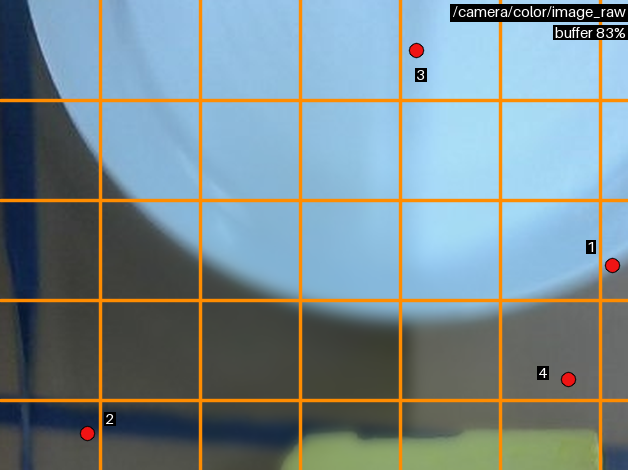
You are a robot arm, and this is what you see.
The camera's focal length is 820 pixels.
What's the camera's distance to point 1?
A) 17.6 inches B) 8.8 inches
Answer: B) 8.8 inches
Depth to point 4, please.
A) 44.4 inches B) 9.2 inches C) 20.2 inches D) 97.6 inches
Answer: B) 9.2 inches
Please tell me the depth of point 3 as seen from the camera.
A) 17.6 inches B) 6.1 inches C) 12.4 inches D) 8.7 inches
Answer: D) 8.7 inches
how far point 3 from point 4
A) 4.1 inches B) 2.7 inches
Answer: A) 4.1 inches
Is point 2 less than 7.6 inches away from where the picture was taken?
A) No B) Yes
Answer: A) No
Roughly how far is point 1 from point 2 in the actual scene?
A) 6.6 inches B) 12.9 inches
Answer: A) 6.6 inches
